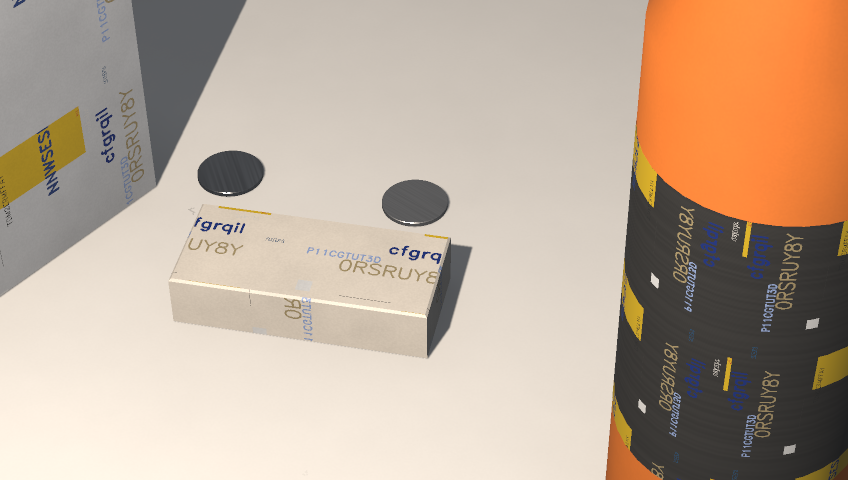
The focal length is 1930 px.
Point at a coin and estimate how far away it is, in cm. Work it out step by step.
Pixel: (230, 173)
Opposite edges: (197, 174), (263, 174)
Apparent span = 263 − 197 = 66 px
Actual span ≈ 2.5 cm
Distance from the camera = focal length × actual span ÷ apparent span = 1930 × 2.5 ÷ 66 = 73.1 cm
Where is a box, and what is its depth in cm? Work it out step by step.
Pixel: (312, 280)
Opposite edges: (178, 259), (444, 298)
Apparent span = √((444 − 178)² + (298 − 259)²) = 269 px
Actual span ≈ 9.4 cm
Distance from the camera = focal length × actual span ÷ apparent span = 1930 × 9.4 ÷ 269 = 67.4 cm
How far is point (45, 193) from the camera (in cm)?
68.3
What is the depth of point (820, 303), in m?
0.51
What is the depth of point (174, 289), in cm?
66.7
